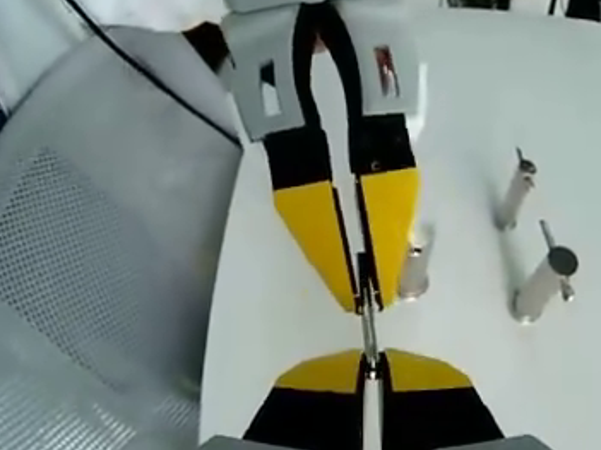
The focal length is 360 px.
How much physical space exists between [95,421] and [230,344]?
0.121 metres

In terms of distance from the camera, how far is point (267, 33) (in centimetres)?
13.4

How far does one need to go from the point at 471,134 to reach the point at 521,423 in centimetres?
25.2

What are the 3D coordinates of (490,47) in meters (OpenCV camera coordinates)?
(0.247, -0.236, 0.391)

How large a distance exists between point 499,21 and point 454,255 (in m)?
0.438

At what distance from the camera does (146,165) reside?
28.4 centimetres

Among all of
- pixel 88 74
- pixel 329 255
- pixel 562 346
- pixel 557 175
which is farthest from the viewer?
pixel 557 175

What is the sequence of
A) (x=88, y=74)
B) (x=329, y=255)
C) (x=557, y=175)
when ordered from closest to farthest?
(x=329, y=255) → (x=88, y=74) → (x=557, y=175)

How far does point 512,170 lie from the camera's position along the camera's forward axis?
0.270 metres

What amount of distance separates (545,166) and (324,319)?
23.1 centimetres

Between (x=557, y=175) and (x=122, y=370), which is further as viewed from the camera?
(x=557, y=175)

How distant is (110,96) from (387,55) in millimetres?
231

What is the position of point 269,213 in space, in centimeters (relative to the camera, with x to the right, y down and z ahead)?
(-2.5, -0.9, 29.0)

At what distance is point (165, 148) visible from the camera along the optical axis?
30.0 cm

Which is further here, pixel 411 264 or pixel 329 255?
pixel 411 264

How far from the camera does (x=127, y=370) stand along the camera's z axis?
0.240m

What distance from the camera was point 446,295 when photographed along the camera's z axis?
0.223m

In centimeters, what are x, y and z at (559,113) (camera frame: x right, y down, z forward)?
(27.1, -11.5, 30.0)

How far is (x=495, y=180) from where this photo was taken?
0.878ft

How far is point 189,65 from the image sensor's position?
308mm

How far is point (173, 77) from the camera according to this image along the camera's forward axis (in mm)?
298

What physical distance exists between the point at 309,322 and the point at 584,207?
0.240 m

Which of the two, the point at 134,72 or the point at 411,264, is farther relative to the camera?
the point at 134,72
